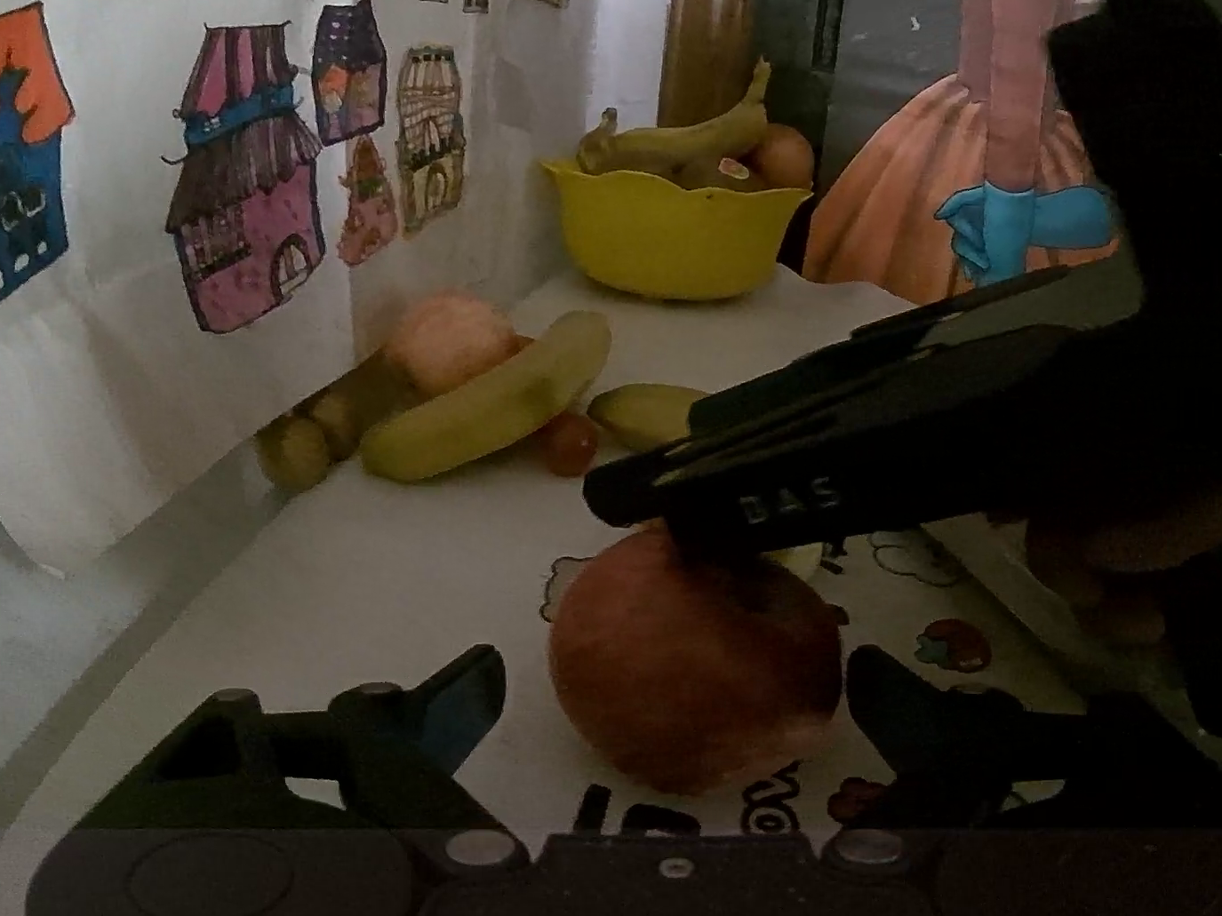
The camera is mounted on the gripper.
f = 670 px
Would the cherry tomato @ (568, 442) take up less room on the table than the yellow bowl @ (642, 234)? Yes.
Should the robot plan a wider path for the cherry tomato @ (568, 442) than for the yellow bowl @ (642, 234)? No.
